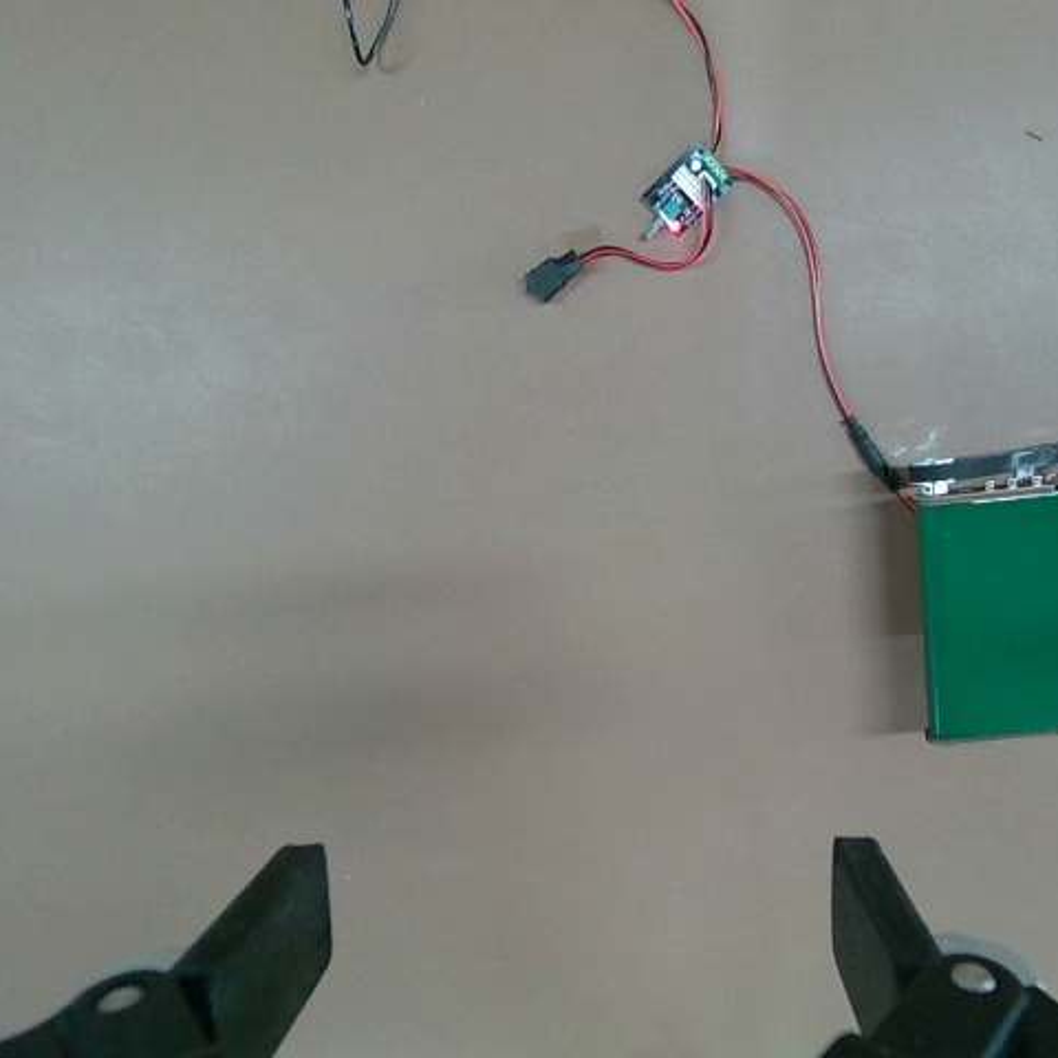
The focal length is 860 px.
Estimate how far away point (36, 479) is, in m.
0.590
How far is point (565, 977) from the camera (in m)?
0.646
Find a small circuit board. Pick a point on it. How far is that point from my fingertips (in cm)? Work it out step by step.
Where the fingertips would meet: pixel (585, 861), depth ≈ 16.4 cm
Small circuit board: pixel (679, 199), depth ≈ 54.3 cm
Ahead = object depth - fingertip depth = 54.3 - 16.4 = 37.9 cm
Right of the fingertips ≈ 3.6 cm
Down from the fingertips ≈ -27.8 cm
Distance = √(ahead² + right² + down²) = √(37.9² + 3.6² + (-27.8)²) = 47.1 cm
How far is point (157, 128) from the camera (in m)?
0.550
